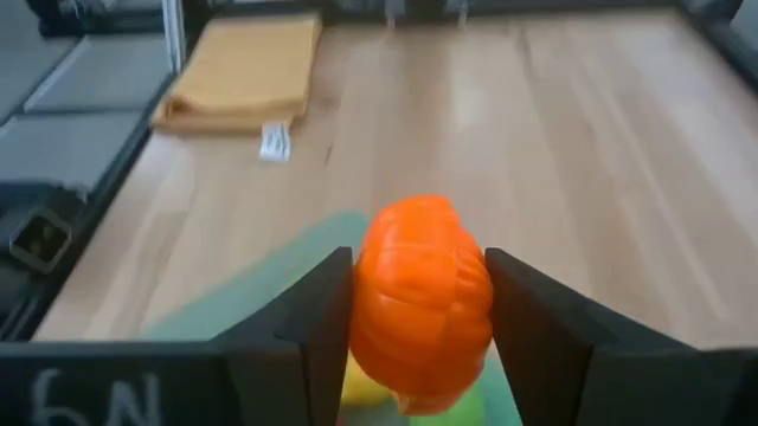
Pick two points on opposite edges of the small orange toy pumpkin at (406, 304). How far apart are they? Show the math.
Real size ≈ 3.3 cm
Edge pixels: (354, 303), (489, 307)
Apparent size = √((489 - 354)² + (307 - 303)²) = 135 px
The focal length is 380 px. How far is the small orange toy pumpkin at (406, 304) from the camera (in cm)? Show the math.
Depth = focal length × real size / apparent size = 380 × 3.3 / 135 = 9.3 cm
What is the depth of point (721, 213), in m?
0.346
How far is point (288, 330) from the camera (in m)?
0.063
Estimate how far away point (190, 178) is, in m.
0.418
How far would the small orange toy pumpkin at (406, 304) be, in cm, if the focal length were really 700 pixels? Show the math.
Depth = focal length × real size / apparent size = 700 × 3.3 / 135 = 17.1 cm
